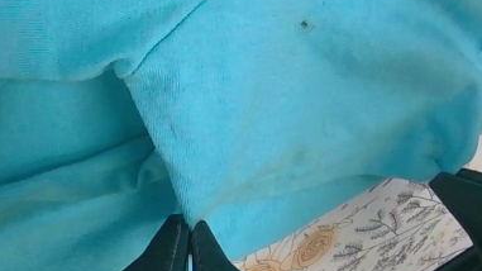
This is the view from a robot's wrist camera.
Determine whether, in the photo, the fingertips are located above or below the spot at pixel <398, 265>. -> In the photo, the fingertips are above the spot at pixel <398, 265>.
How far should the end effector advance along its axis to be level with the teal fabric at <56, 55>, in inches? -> Still 0.6 in.
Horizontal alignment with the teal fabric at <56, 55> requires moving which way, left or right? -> Left, judging by the image.
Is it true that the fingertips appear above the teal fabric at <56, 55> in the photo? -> No.
